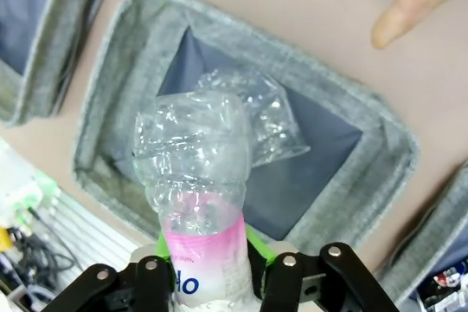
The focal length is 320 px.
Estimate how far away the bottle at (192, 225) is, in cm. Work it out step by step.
True size ≈ 7.8 cm
Edge pixels: (192, 93), (193, 306)
Size in the image = sqrt((193 - 192)^2 + (306 - 93)^2) = 213 px
Depth = focal length * true size / size in the image = 320 * 7.8 / 213 = 11.7 cm
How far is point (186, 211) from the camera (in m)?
0.108
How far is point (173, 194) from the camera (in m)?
0.110
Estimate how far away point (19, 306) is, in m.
0.749
